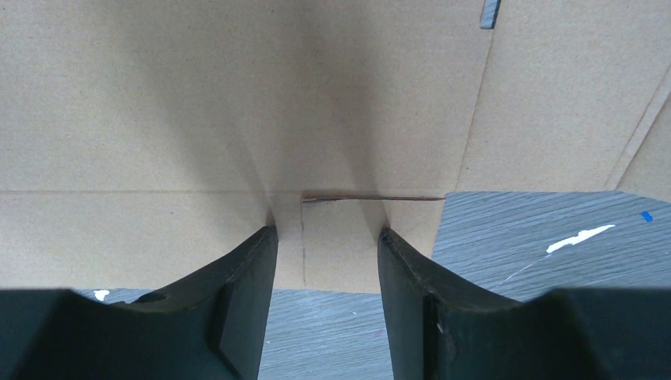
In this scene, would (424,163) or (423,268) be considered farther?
(424,163)

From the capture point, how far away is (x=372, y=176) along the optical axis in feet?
0.43

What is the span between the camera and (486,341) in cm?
5.0

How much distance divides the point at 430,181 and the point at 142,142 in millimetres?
107

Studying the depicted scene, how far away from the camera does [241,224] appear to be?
14.3 cm

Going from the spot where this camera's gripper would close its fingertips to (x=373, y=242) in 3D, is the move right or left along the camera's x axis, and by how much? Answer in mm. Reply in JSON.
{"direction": "right", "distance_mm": 21}

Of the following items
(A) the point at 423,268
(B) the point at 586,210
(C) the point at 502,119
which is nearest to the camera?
(A) the point at 423,268

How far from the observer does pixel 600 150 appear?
0.410 feet

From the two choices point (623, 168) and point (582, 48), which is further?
point (623, 168)

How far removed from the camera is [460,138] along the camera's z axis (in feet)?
0.40

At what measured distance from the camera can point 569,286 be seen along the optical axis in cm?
17.0

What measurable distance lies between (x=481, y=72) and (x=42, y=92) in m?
0.14

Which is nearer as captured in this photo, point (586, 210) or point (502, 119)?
point (502, 119)

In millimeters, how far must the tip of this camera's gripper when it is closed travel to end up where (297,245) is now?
13

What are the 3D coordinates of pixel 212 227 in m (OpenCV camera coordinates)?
(-0.050, 0.014, 0.144)

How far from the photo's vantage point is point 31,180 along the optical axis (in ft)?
0.42

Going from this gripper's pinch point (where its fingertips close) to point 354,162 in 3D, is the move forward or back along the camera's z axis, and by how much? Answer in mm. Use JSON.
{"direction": "back", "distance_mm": 23}

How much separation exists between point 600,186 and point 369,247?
9.5cm

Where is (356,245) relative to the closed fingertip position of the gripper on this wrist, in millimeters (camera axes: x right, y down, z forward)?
(14, 4, 1)

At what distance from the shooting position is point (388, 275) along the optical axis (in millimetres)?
117

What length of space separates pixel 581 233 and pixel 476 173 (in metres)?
0.06

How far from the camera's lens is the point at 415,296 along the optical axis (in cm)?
8.0

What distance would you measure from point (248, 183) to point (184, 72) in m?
0.04

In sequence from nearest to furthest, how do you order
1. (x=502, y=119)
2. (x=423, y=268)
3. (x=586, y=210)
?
(x=423, y=268) → (x=502, y=119) → (x=586, y=210)

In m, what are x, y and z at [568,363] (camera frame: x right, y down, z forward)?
(0.024, 0.017, 0.035)

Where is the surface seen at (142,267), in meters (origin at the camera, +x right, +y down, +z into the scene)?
(-0.087, 0.034, 0.157)
